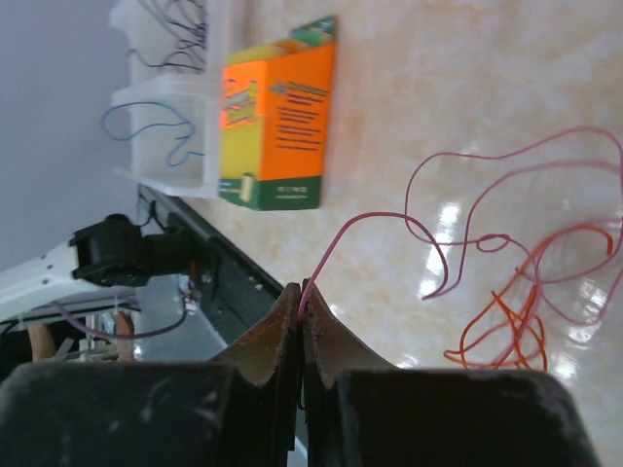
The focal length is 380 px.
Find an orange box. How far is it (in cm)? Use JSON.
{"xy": [277, 97], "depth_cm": 28.9}
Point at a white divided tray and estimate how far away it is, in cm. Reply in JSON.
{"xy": [182, 39], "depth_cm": 48.9}
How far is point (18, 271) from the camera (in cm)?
49.0
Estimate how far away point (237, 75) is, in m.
0.310
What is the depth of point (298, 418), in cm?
8.6
